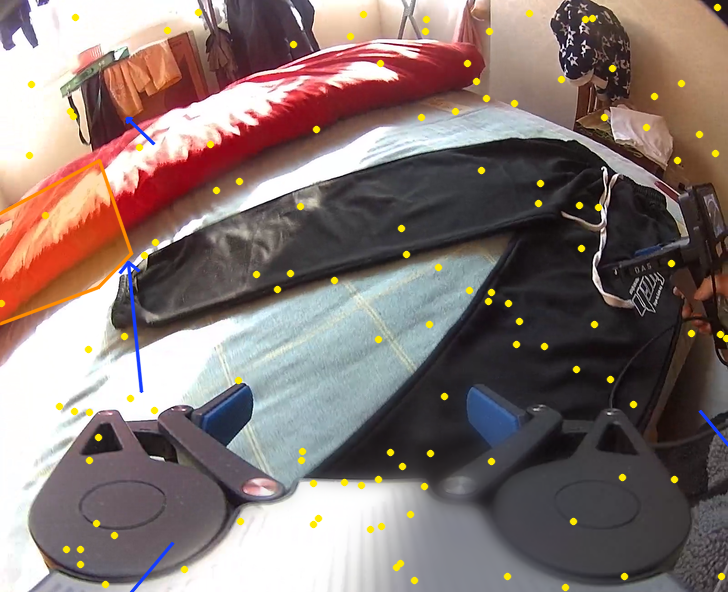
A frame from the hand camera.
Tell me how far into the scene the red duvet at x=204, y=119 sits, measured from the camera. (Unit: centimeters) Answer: That's 63 centimeters.
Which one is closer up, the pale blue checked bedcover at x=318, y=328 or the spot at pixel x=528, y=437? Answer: The spot at pixel x=528, y=437 is nearer.
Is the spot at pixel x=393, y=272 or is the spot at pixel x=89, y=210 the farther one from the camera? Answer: Farther: the spot at pixel x=89, y=210
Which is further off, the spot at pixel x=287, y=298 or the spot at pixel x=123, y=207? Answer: The spot at pixel x=123, y=207 is the farther one.
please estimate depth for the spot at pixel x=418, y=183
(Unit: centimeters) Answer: Somewhere near 50 centimeters.
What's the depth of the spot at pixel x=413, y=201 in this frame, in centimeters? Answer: It's roughly 47 centimeters from the lens.
